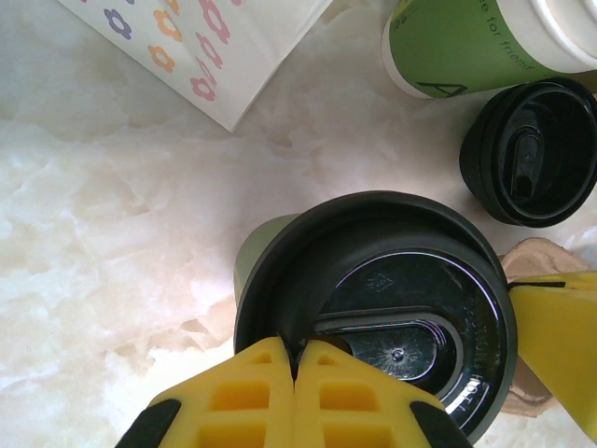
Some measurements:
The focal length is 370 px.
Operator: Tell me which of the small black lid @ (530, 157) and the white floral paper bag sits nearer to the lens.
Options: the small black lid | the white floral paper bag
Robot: the white floral paper bag
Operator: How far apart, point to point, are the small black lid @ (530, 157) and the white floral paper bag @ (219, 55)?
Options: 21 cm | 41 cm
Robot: 21 cm
